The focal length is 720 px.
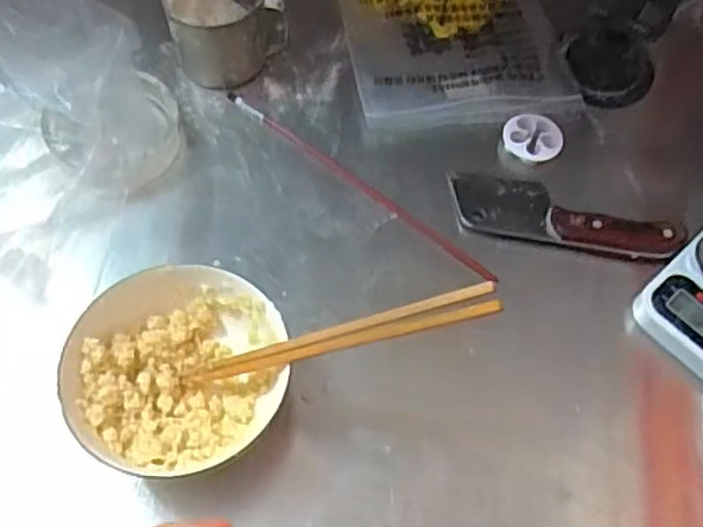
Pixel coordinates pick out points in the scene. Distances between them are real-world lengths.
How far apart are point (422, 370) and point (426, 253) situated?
9.8 cm

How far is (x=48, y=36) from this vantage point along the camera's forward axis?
623 millimetres

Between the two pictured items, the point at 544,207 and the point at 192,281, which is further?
the point at 544,207

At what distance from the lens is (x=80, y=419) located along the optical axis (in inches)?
16.76

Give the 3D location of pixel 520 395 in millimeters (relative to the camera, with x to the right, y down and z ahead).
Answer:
(118, 93, 501)

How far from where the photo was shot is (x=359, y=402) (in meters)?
0.50

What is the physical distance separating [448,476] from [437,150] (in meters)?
0.27

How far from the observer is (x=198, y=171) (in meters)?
0.59

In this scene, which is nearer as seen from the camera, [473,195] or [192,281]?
[192,281]

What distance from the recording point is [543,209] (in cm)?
57.3

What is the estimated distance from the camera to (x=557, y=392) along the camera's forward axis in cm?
50.3

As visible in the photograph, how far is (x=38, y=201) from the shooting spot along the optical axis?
541 mm

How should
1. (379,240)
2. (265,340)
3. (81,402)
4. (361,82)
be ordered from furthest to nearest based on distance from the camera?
(361,82)
(379,240)
(265,340)
(81,402)

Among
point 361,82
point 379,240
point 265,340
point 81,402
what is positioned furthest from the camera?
point 361,82

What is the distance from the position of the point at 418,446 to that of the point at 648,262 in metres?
0.23

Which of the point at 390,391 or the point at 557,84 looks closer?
the point at 390,391

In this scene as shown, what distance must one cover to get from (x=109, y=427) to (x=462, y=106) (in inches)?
15.33

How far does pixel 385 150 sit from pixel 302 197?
8.5 centimetres

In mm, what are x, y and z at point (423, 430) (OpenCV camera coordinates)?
(49, 115, 493)

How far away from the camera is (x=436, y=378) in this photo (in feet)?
1.67

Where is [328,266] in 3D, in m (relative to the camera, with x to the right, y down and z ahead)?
(-0.018, 0.002, 0.550)

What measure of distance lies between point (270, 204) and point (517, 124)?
0.734 ft

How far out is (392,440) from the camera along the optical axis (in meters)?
0.49
